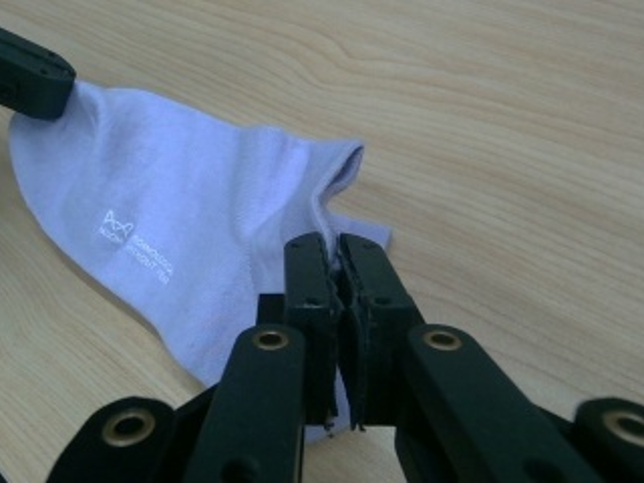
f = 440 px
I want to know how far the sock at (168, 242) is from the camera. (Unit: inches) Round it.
7 in.
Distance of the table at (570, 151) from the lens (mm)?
Approximately 201 mm.
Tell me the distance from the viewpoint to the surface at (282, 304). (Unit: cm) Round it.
Depth: 8 cm.
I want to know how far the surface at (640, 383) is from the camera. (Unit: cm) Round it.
Roughly 15 cm.
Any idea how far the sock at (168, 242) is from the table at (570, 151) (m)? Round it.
Looks like 0.18 m.
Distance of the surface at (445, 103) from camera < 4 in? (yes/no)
No
